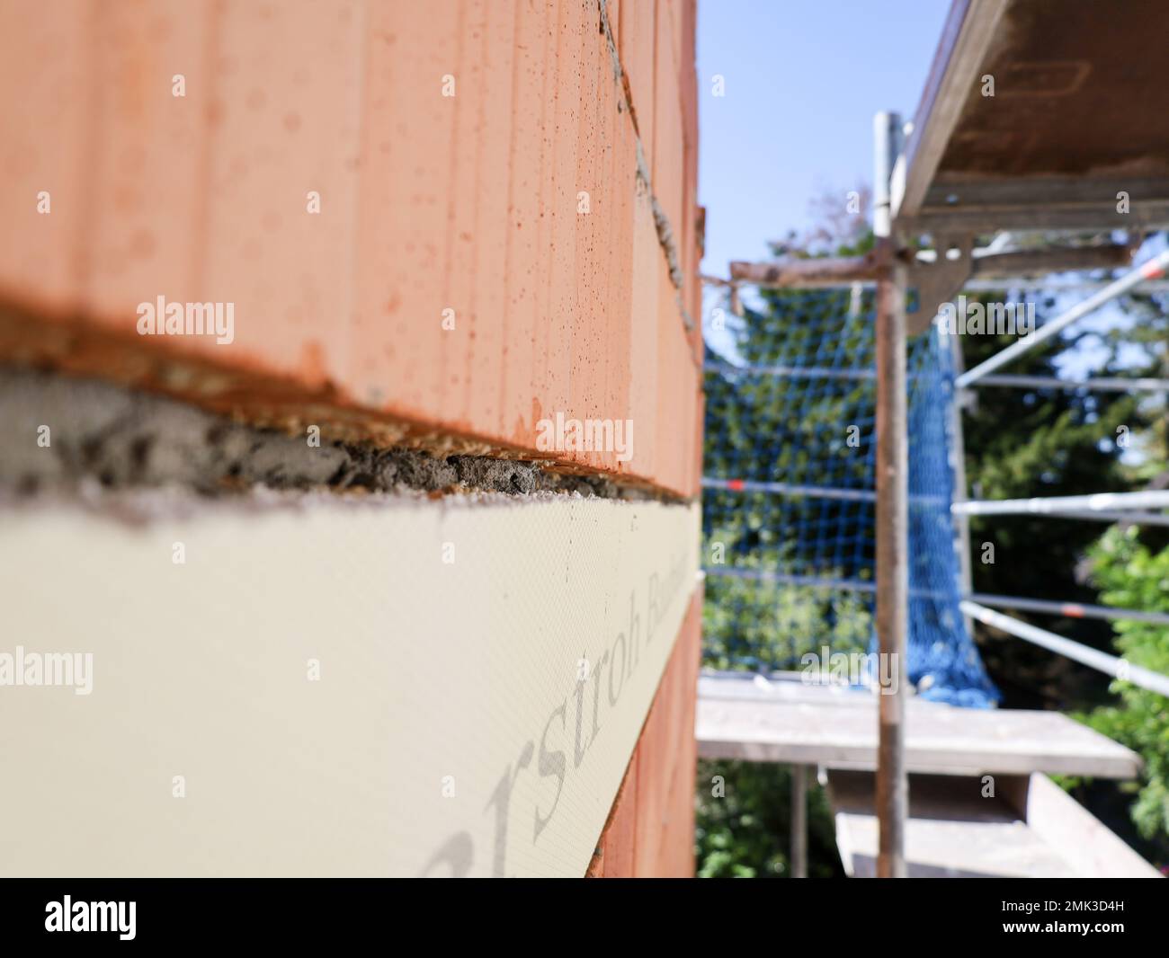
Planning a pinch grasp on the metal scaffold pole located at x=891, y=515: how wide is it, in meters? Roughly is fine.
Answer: roughly 0.05 m
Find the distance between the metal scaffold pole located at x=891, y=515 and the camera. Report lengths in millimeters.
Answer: Around 2005 mm.
